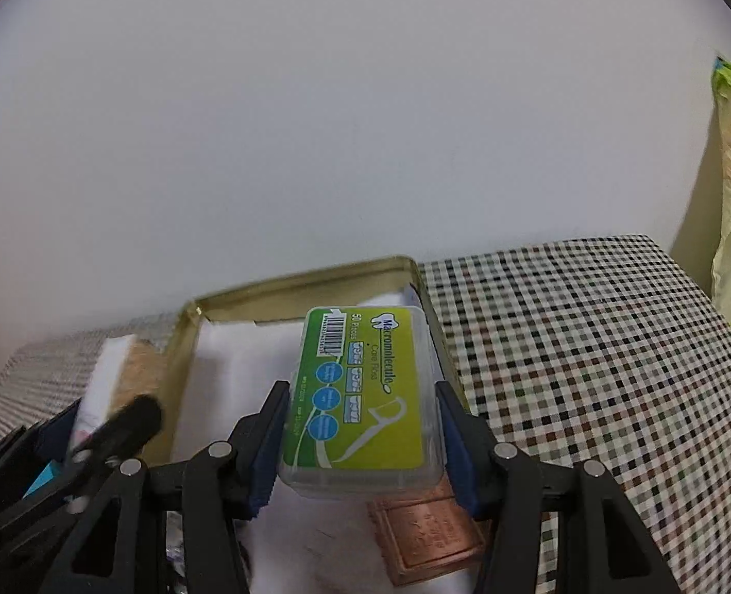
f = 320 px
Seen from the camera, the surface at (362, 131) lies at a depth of 9.1 inches.
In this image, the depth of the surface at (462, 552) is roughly 3.5 inches.
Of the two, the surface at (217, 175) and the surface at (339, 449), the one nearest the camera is the surface at (339, 449).
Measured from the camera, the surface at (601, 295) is 9.2 inches away.
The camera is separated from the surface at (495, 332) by 9.1 inches.
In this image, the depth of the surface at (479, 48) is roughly 7.1 inches.
